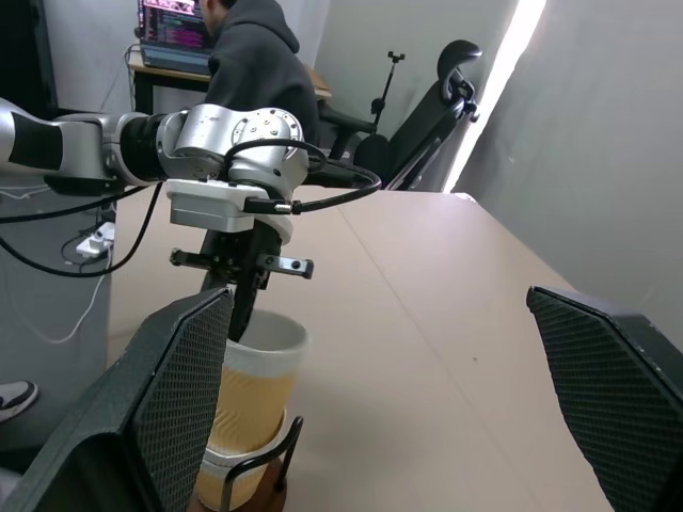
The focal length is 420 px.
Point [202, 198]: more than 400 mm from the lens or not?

Nope.

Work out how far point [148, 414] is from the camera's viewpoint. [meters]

Point [148, 414] sits about 0.061 m away.

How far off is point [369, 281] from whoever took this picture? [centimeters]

Depth: 66.0 cm.

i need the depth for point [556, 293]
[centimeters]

It's 9.2 cm away.

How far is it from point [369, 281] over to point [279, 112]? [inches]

Roughly 15.0 in.

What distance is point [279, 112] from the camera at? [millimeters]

About 321 mm from the camera.

